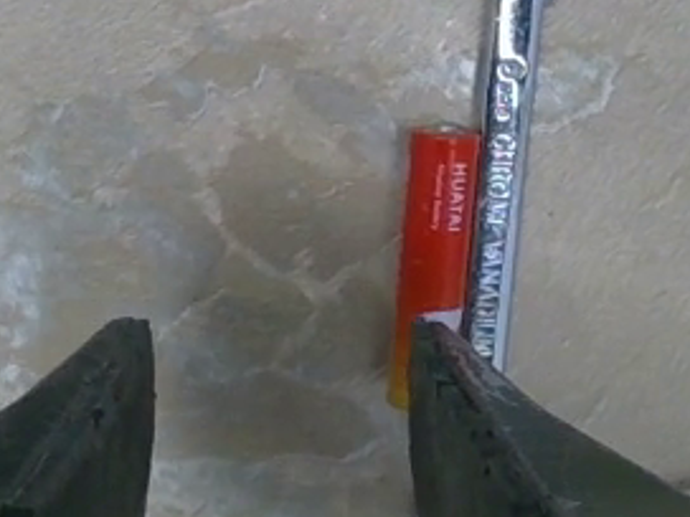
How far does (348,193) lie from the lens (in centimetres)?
17.0

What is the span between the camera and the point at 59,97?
0.527ft

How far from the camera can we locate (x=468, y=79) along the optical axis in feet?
0.55

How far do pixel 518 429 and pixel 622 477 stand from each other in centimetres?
1.2

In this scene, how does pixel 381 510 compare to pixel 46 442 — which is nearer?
pixel 46 442

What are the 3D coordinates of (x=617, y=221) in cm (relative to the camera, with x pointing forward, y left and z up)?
(17.6, -4.3, 0.6)

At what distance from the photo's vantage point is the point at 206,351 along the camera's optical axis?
174mm

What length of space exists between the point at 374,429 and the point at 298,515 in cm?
1.9

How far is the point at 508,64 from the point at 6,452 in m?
0.10

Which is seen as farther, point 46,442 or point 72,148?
point 72,148

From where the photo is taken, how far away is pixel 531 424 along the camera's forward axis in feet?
0.34

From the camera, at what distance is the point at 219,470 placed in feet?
0.59

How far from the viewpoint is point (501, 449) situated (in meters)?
0.10

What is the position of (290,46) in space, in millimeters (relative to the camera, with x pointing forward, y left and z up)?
(163, 8, 32)

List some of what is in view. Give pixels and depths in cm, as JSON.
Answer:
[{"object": "battery", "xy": [435, 254], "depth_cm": 17.0}]

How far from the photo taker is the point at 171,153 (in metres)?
0.17

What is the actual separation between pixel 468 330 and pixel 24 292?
69 millimetres

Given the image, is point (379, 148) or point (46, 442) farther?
point (379, 148)
